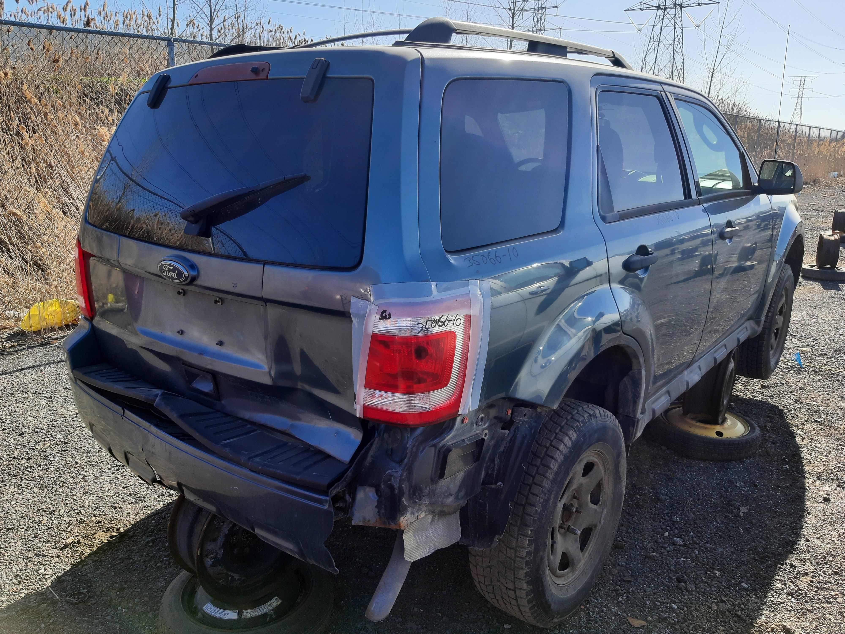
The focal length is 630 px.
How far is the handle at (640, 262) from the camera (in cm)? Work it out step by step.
Edge pixels: (622, 268), (658, 255)
Real span: about 11.9 cm
Span in pixels = sqrt((658 - 622)^2 + (268 - 255)^2) = 38 px
Distance from the camera = focal length * real span / span in pixels = 630 * 11.9 / 38 = 197.3 cm
